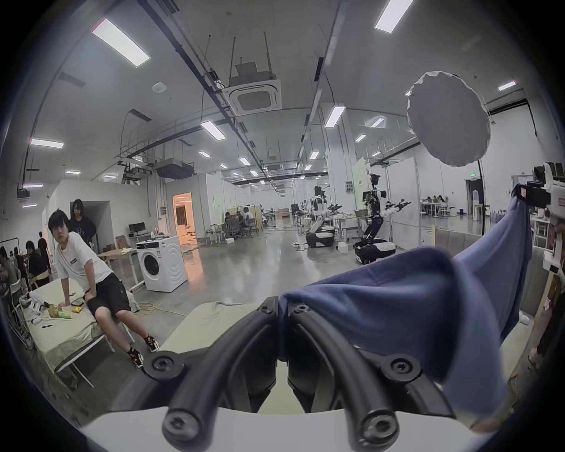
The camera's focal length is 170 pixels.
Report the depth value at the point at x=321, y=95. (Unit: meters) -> 4.977 meters
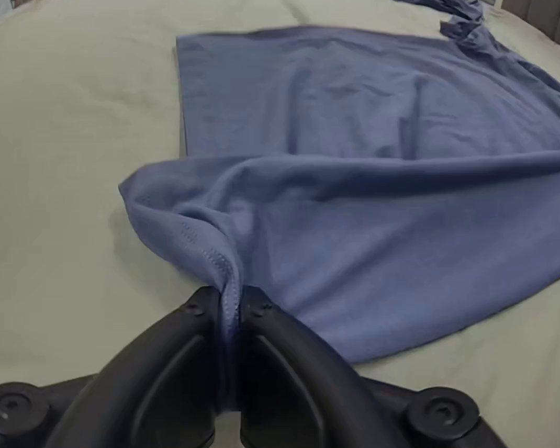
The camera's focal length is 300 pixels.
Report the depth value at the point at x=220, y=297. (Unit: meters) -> 0.111 meters
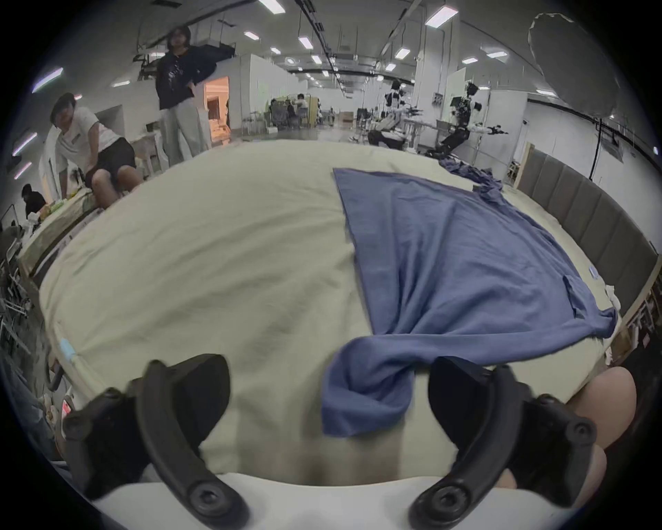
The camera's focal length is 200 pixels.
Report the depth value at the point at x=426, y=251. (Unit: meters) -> 0.210 meters
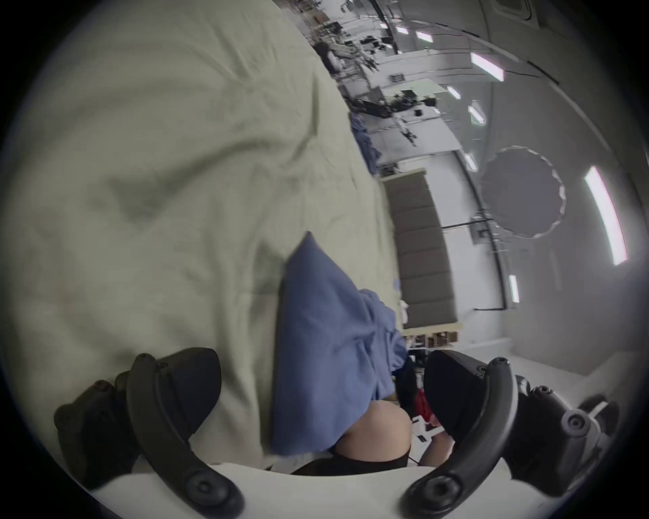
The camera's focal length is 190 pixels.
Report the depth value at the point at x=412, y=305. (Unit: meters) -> 1.084 meters
